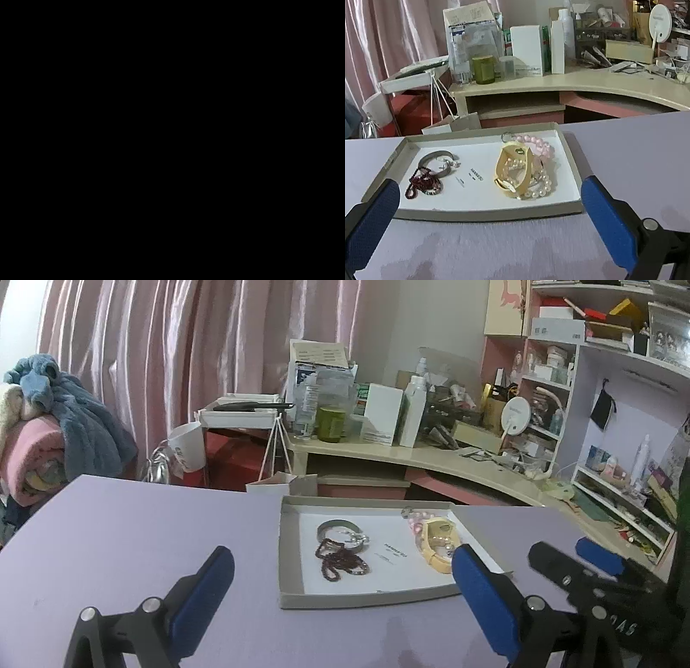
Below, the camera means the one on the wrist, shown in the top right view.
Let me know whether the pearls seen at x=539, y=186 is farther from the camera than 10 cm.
yes
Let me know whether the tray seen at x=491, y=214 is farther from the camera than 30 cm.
no
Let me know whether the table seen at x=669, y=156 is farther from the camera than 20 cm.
yes
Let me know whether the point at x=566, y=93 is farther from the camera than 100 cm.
no
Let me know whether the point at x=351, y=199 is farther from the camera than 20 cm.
yes
